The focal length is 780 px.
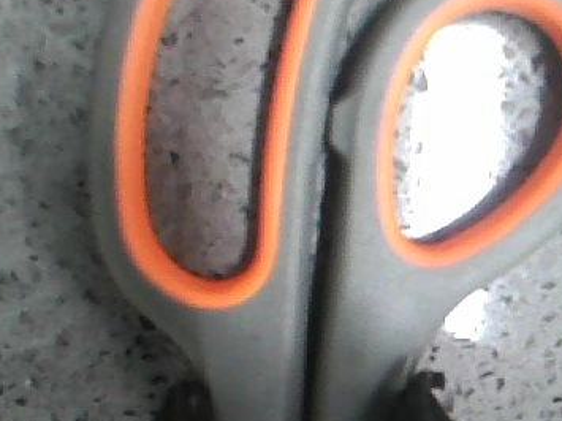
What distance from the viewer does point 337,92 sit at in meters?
0.116

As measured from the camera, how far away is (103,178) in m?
0.114

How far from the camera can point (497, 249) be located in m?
0.117

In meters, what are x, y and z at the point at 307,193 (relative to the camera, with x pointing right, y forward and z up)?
(0.004, 0.114, 0.002)

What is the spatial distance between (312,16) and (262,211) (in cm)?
2.9

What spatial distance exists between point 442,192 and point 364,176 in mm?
19

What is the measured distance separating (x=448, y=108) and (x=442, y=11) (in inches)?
0.62

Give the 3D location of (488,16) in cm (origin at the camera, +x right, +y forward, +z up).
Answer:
(3.2, 12.2, 3.0)

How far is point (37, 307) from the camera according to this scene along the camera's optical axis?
0.127 metres

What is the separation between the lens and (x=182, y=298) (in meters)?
0.113

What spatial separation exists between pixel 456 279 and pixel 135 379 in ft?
0.178

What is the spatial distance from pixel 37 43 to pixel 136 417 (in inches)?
2.44

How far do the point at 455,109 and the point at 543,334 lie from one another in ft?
0.132

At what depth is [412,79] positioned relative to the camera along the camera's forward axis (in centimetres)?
12.4

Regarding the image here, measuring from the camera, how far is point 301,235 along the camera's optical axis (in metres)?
0.114

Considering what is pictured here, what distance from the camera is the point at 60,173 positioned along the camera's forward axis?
0.413ft

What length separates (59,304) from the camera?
0.127 m

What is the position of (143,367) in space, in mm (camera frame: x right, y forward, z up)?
(-22, 128, -26)
